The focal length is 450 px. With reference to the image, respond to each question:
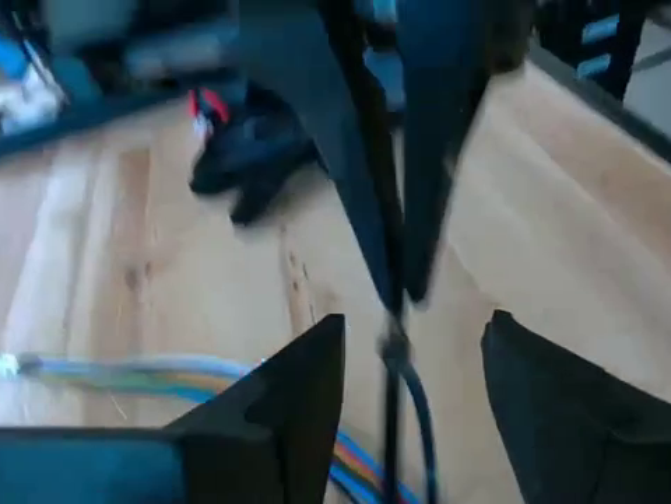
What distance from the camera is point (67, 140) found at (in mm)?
455

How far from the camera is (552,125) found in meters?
0.299

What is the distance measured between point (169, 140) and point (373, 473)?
1.105ft

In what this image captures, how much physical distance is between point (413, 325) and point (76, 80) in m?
0.395

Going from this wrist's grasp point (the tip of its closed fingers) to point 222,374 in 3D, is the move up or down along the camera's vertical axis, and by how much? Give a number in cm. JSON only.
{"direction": "down", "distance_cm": 4.1}

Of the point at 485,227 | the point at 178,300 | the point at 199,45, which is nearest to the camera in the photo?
the point at 199,45

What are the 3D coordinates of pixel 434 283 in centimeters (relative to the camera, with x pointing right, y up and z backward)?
(5.2, -1.7, -23.4)

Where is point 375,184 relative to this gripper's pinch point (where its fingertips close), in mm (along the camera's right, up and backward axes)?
(-9, 38, -11)

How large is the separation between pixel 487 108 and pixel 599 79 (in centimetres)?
32.9

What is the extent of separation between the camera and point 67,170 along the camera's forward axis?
41.6cm

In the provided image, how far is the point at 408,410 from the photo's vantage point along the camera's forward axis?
0.627 feet

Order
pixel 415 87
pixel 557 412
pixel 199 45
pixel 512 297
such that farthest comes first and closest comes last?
pixel 512 297 → pixel 199 45 → pixel 415 87 → pixel 557 412

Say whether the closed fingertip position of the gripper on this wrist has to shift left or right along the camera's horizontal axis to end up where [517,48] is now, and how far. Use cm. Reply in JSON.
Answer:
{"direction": "right", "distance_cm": 3.1}

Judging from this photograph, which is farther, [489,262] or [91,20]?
[489,262]

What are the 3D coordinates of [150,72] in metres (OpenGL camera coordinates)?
(-0.060, 0.058, -0.153)

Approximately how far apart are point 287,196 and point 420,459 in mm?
195

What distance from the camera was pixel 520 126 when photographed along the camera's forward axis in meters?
0.308

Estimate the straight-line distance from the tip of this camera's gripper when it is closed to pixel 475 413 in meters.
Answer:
0.097

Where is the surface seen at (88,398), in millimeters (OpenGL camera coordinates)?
(-125, -75, -241)

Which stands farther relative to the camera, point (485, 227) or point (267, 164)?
point (267, 164)

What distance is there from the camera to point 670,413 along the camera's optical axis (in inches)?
2.23

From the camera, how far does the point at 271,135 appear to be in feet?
1.095

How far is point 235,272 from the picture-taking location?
0.911 ft

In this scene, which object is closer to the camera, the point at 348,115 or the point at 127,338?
the point at 348,115

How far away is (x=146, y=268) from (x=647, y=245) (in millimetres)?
292

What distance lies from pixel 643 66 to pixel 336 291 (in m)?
1.926

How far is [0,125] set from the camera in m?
0.460
